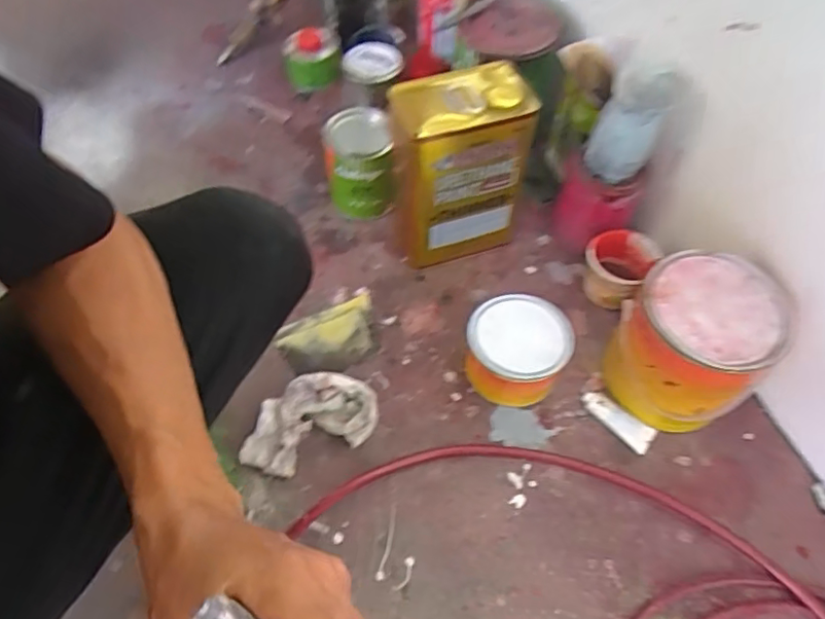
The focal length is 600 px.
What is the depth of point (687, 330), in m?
0.63
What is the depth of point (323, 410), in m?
0.69
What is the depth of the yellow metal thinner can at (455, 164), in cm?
80.5
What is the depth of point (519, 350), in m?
0.70
